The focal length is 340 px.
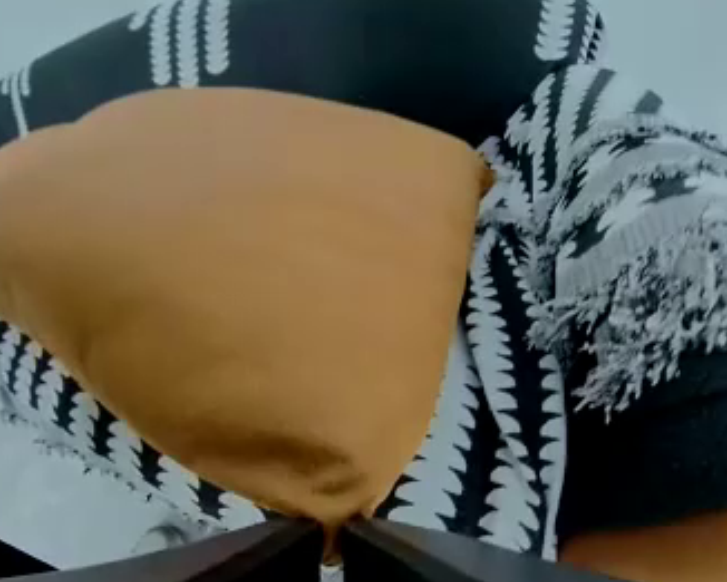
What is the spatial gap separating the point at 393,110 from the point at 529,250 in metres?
0.307

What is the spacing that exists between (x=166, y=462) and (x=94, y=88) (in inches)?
31.32

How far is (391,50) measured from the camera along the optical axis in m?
0.454

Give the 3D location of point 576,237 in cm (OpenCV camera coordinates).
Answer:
(15.1, -4.2, 22.4)

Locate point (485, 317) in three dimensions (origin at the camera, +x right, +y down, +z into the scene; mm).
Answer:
(102, 21, 275)

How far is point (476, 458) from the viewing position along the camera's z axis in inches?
8.26

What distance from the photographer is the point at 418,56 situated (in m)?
0.450

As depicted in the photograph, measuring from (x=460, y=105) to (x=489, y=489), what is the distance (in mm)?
489

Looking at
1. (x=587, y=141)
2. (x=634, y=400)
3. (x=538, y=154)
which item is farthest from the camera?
(x=538, y=154)

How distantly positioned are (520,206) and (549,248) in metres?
0.153

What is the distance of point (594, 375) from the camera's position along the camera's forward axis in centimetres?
16.7

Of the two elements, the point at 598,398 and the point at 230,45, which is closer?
the point at 598,398

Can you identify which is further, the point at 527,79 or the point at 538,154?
the point at 527,79

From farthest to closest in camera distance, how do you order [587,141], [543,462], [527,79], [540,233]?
[527,79] → [540,233] → [587,141] → [543,462]

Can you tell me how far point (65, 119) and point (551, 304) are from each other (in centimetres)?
101.5

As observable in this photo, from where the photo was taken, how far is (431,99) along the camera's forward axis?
475 millimetres

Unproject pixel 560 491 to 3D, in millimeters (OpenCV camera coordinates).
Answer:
(133, 125, 181)

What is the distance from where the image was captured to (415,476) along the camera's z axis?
0.206 metres

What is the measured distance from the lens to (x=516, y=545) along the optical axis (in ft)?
0.547

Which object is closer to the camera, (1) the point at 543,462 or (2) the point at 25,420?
(1) the point at 543,462

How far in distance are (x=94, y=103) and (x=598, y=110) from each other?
884mm

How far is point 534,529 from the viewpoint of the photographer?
0.169 meters

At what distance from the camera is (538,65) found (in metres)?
0.411
